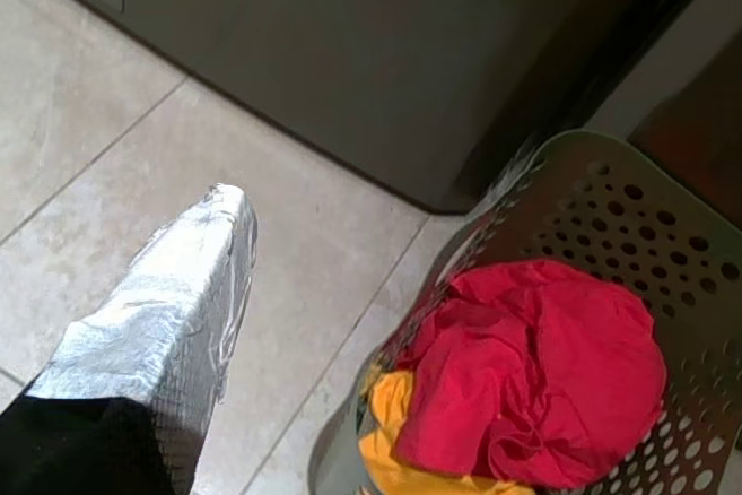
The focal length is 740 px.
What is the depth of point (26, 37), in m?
0.81
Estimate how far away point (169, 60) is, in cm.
86.8
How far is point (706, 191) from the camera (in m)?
0.65
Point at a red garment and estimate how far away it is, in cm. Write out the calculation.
Location: (533, 356)
Edges: (405, 353), (662, 390)
Apparent span = sqrt((662 - 405)^2 + (390 - 353)^2) = 260 px
Real span: about 25.4 cm
Distance from the camera = focal length * real span / apparent span = 740 * 25.4 / 260 = 72.3 cm
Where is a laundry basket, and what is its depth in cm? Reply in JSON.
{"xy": [593, 209], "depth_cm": 71.9}
